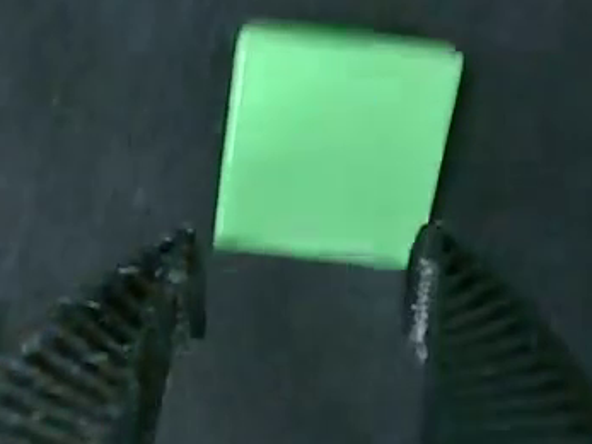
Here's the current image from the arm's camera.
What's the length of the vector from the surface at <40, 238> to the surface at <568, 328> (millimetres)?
A string stretched from the surface at <40, 238> to the surface at <568, 328> would measure 100 mm.
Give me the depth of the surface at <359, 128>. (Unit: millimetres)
The range from the camera to the surface at <359, 128> is 125 mm.
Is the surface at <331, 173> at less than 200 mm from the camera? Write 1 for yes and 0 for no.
1
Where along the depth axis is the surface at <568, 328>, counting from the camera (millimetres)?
Looking through the camera, the surface at <568, 328> is about 153 mm away.
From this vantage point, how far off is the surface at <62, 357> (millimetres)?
Looking through the camera, the surface at <62, 357> is about 99 mm away.
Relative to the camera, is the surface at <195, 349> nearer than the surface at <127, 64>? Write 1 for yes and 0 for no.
0
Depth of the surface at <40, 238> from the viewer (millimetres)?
In camera coordinates, the surface at <40, 238> has a depth of 140 mm.
